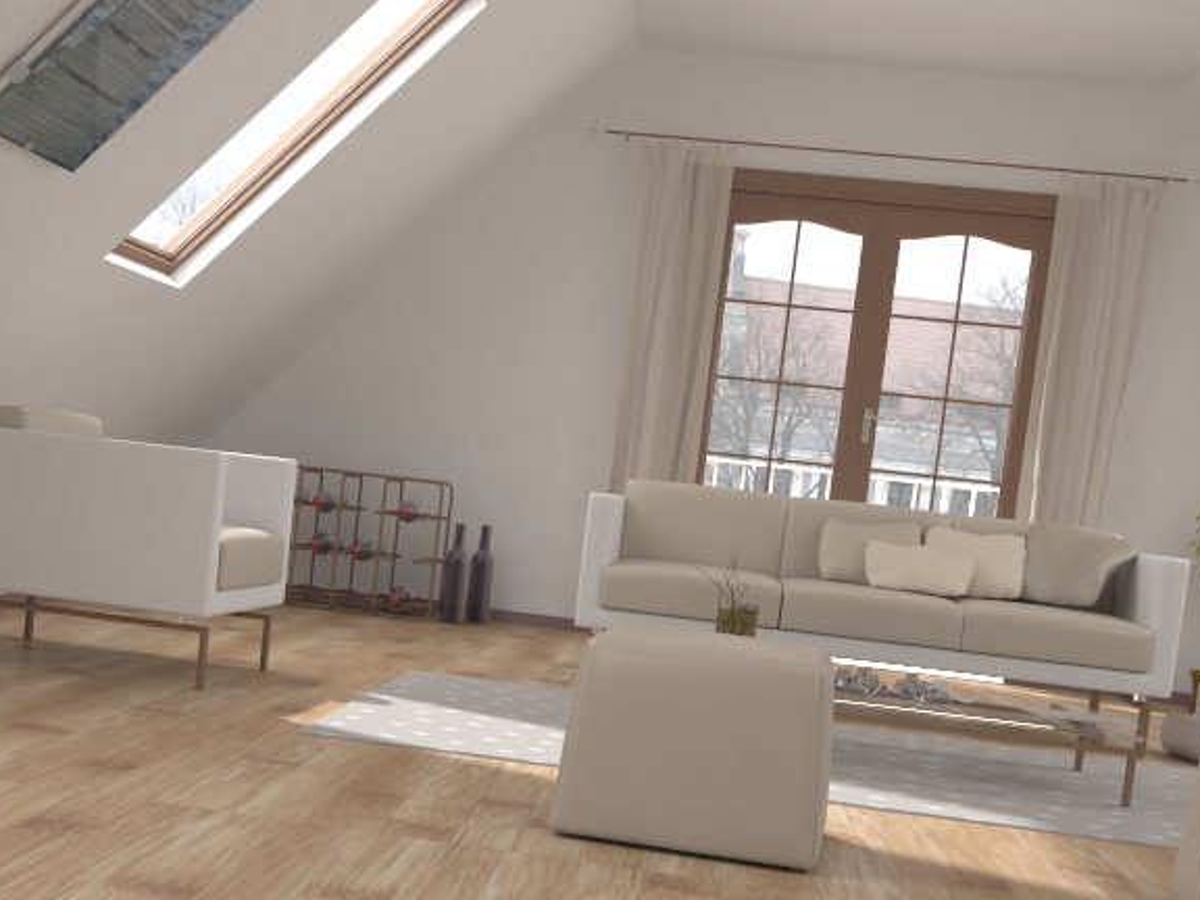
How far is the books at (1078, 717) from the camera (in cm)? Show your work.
Opposite edges: (1021, 711), (1135, 724)
Actual size ≈ 30.5 cm
Size in the image = sqrt((1135 - 1021)^2 + (724 - 711)^2) = 115 px
Focal length ≈ 1850 px
Depth = focal length * actual size / size in the image = 1850 * 30.5 / 115 = 490.7 cm
